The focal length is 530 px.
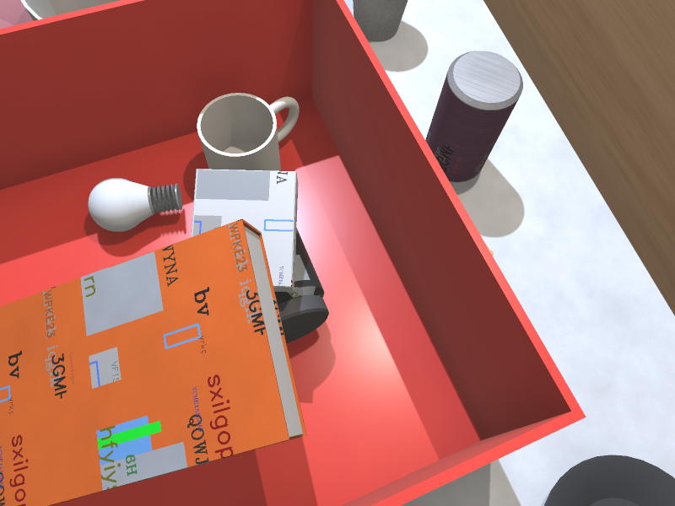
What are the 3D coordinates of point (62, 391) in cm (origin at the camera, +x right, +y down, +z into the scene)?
(-18.2, 9.2, 35.1)

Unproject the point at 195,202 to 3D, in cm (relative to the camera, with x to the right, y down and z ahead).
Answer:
(-10.6, -3.7, 39.5)

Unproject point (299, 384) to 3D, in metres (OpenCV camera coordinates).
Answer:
(-0.033, 0.113, 0.458)

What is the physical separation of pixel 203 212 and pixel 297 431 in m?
0.172

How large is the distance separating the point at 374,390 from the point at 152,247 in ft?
0.807

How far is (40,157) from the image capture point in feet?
1.661

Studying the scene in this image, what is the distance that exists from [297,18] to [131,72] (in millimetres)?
155

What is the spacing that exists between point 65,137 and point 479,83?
0.380 metres

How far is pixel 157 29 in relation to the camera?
43.6 cm

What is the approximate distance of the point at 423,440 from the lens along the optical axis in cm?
44.4

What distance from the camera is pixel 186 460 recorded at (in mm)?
317

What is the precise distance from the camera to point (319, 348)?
1.549 feet

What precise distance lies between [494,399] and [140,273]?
268mm

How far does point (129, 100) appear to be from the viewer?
49.0 cm

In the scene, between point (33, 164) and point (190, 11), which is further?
point (33, 164)

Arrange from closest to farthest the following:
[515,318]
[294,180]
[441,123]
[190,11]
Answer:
1. [515,318]
2. [294,180]
3. [190,11]
4. [441,123]

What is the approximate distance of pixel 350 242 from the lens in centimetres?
51.7

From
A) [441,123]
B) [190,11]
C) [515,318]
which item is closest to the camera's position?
[515,318]

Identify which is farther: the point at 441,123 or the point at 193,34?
the point at 441,123

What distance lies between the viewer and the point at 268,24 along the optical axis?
18.78 inches

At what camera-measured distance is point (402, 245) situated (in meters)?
0.472

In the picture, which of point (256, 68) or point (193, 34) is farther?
point (256, 68)

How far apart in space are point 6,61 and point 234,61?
0.184 metres
